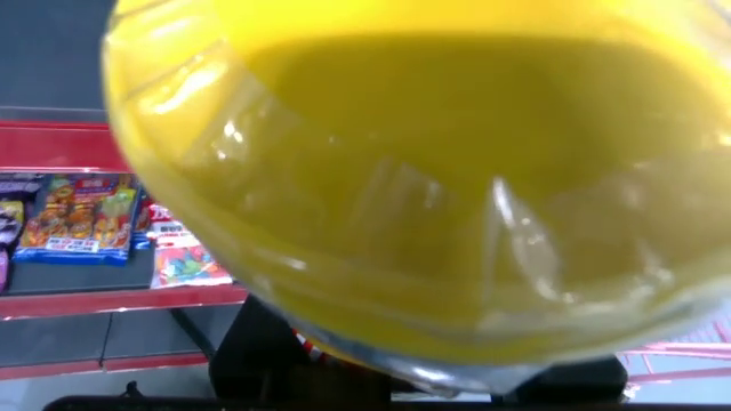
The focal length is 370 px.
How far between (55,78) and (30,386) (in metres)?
1.013

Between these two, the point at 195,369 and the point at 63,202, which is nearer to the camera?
the point at 63,202

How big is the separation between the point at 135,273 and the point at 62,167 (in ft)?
1.329

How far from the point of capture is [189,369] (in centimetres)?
97.0

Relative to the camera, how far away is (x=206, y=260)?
2.110 feet

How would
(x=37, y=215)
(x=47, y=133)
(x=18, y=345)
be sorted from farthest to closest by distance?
1. (x=18, y=345)
2. (x=37, y=215)
3. (x=47, y=133)

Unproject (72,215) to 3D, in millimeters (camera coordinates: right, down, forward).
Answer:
(-488, 13, 627)

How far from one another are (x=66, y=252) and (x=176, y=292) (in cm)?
17.8

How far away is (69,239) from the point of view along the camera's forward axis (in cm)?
61.1

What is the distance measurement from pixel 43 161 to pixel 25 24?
135 millimetres

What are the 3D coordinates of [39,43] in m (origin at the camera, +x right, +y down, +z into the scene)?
(-0.266, -0.134, 0.308)

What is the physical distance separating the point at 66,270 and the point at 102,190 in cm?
14.1

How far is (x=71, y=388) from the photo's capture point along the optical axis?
93.2 centimetres

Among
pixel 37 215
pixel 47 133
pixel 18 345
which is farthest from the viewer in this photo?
pixel 18 345

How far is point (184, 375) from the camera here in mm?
977

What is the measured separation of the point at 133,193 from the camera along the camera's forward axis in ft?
2.176

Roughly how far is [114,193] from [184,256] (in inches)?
6.69

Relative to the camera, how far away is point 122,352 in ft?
3.018

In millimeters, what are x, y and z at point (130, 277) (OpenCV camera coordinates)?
(-387, 117, 623)

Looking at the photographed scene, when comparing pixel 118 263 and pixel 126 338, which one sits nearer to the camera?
pixel 118 263

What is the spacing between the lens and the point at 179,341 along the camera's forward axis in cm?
94.7

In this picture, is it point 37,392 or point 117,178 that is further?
point 37,392

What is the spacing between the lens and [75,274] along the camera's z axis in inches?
24.12
